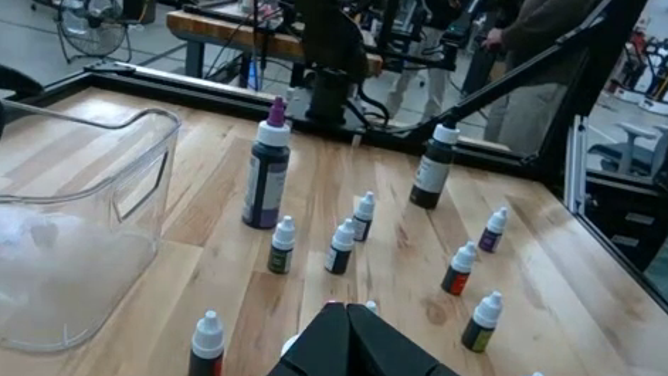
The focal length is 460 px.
**Q: in the tool frame, how should the end effector translate to align with the white cap seen at (210, 329)? Tell me briefly.**
Adjust 65 mm left and 71 mm down.

**In the direction the gripper is pointing, how far off is the small bottle seen at (481, 327)? Tell me briefly.**
It's 196 mm.

**Compute the distance along the gripper's forward axis from the finger tips to the white cap seen at (210, 329). Tell me briefly.**
That'd be 123 mm.

**Does the end effector have to travel left to line up with the small bottle seen at (481, 327)?**
no

